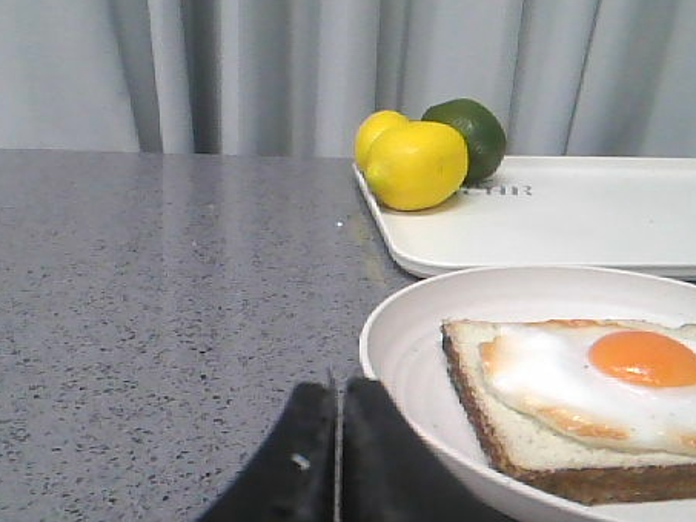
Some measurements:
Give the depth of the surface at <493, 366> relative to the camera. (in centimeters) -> 28.5 centimeters
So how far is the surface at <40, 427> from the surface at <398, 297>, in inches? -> 6.1 inches
